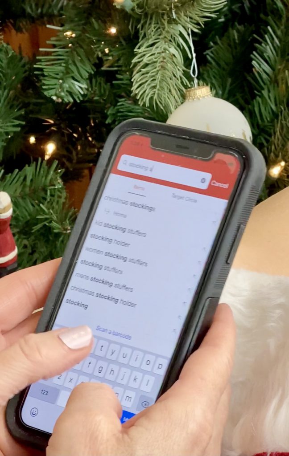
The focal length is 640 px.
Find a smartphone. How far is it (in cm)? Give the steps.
Pixel: (146, 265)
Endpoints: (43, 445), (209, 135)
Apparent span = √((209 − 43)² + (445 − 135)²) = 352 px
Physical span ≈ 16.6 cm
Depth = focal length × physical span / apparent span = 640 × 16.6 / 352 = 30.2 cm
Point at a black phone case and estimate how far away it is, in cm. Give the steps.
Pixel: (209, 278)
Endpoints: (24, 442), (241, 141)
Apparent span = √((241 − 24)² + (442 − 141)²) = 371 px
Physical span ≈ 17.2 cm
Depth = focal length × physical span / apparent span = 640 × 17.2 / 371 = 29.7 cm
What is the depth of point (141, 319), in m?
0.30
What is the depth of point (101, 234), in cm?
31.5
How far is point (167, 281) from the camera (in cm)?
30.0
